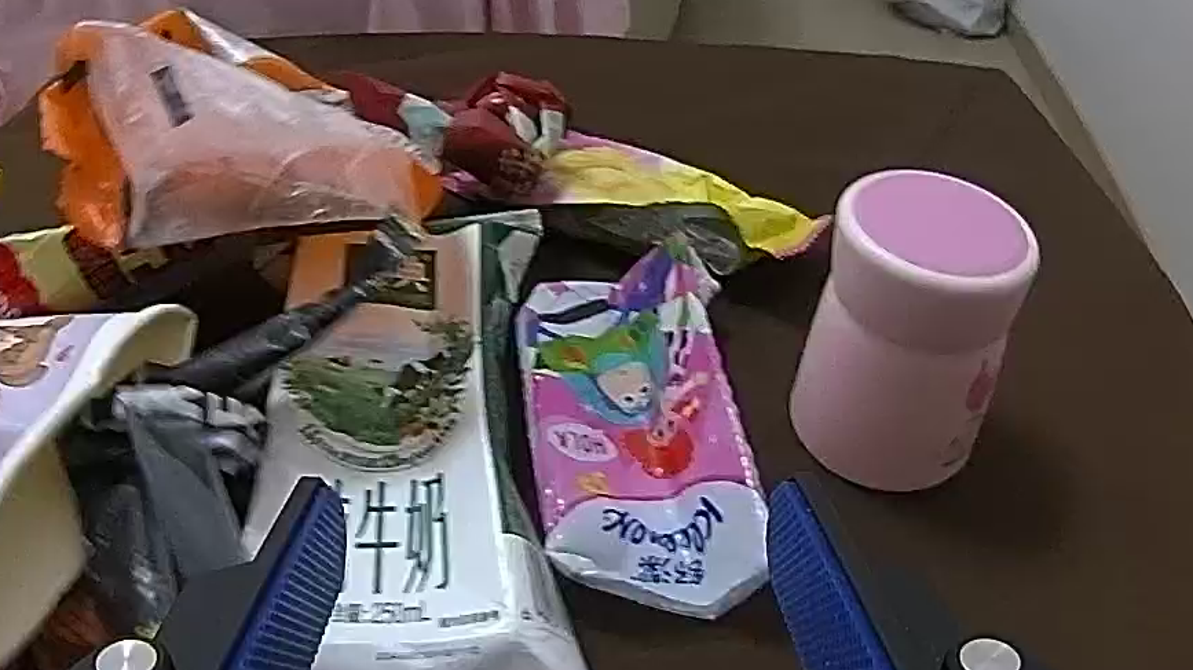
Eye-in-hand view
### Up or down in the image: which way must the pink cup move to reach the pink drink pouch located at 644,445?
Down.

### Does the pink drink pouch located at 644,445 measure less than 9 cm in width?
Yes.

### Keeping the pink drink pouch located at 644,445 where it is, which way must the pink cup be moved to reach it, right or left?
Left.

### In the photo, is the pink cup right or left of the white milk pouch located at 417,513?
Right.

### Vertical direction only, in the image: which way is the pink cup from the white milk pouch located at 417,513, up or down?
Up.

